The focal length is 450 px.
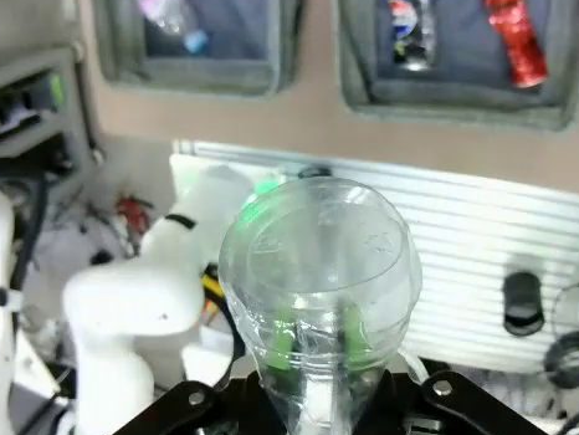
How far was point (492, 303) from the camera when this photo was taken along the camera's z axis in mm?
848

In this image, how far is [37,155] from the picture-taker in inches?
72.41

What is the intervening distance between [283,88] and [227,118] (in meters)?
0.139

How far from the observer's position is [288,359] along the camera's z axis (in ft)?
0.294

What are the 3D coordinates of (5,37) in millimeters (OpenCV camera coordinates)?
(-1408, -882, 1820)

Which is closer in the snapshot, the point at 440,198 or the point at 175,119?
the point at 175,119

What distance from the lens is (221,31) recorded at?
0.599 meters

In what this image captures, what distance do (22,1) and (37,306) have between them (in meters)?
2.270

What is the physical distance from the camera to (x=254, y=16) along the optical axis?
57.2cm

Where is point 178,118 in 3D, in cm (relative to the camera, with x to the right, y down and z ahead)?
(-17.8, -15.8, 70.4)

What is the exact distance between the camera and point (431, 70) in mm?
528

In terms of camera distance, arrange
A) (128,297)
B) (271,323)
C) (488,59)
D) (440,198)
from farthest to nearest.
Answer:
(440,198) > (128,297) > (488,59) > (271,323)

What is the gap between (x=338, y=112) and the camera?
23.97 inches

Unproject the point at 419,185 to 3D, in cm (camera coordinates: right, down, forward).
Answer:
(22.8, -5.5, 77.9)

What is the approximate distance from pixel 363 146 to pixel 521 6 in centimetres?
28.7

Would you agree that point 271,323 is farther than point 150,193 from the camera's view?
No

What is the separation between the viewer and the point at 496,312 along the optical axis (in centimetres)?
85.5

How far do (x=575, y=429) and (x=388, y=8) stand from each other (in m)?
0.957

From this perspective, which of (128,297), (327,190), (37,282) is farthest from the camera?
(37,282)

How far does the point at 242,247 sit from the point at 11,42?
234.6 centimetres

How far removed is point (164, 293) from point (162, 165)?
1.417 metres

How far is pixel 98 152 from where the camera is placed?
78.03 inches

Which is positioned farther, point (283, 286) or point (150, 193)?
point (150, 193)
